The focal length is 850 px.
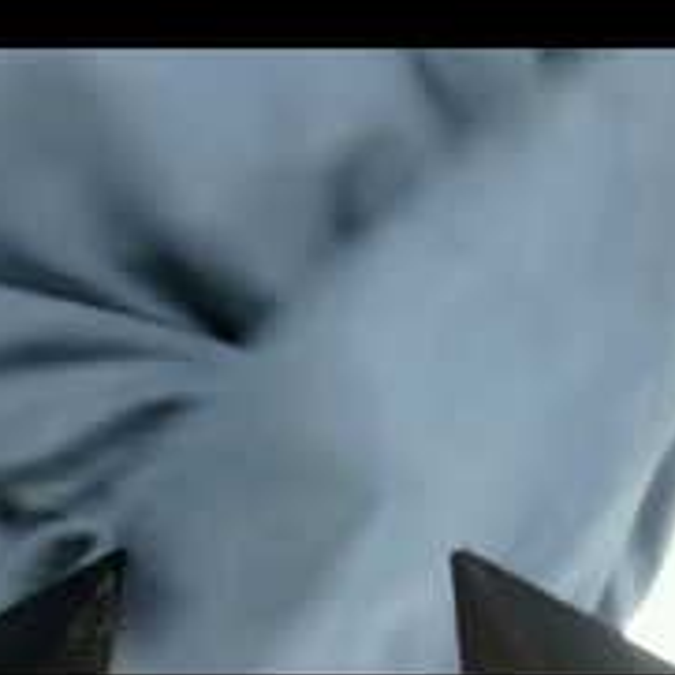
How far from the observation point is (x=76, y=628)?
0.153 metres

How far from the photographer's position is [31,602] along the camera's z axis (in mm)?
154

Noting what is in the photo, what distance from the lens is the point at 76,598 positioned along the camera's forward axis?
0.521ft

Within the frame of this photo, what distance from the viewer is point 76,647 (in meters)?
0.154

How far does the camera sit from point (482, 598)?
0.564 ft

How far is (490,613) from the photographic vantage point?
6.58 inches

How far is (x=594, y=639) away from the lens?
143 millimetres
